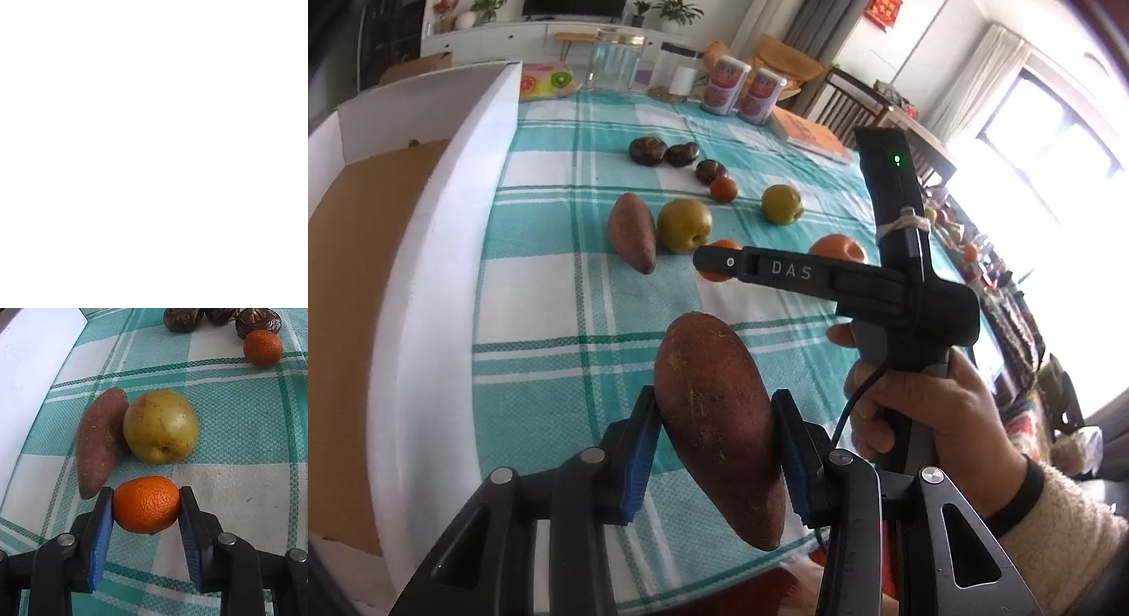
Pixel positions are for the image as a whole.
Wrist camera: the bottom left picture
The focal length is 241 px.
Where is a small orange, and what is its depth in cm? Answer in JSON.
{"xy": [146, 505], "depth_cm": 10.5}
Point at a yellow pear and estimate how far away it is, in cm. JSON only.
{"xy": [161, 427], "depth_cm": 13.7}
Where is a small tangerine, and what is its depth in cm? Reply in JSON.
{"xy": [263, 348], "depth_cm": 15.8}
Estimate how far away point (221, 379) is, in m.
0.186
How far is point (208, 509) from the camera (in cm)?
13.6
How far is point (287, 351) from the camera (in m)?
0.171
